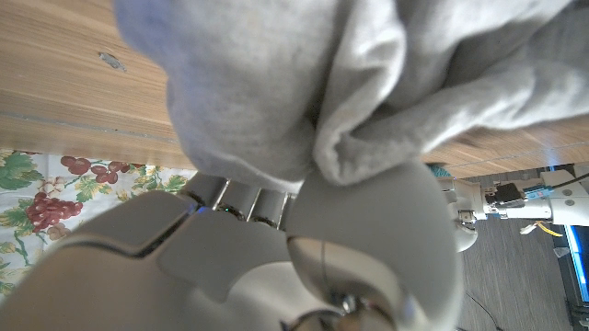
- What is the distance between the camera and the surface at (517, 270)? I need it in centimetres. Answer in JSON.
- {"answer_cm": 137.8}
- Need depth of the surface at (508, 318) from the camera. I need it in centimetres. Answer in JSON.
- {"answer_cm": 137.8}
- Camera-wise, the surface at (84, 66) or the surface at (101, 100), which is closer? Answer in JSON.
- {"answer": "surface at (84, 66)"}
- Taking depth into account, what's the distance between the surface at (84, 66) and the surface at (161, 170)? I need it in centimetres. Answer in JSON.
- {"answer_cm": 45.0}
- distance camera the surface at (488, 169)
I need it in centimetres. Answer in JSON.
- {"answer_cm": 61.9}
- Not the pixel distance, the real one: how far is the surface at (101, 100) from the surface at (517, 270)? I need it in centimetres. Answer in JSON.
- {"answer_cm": 221.9}
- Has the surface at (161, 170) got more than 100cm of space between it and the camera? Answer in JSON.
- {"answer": false}
